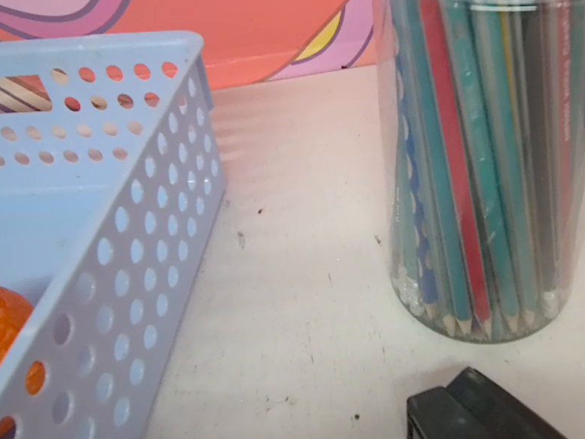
camera range to the spot at pixel 460,431: 157 mm
farther from lens, the spot at pixel 437,374 or the spot at pixel 509,24: the spot at pixel 437,374
Euclidean distance the spot at pixel 509,24 to the spot at pixel 437,374: 132 mm
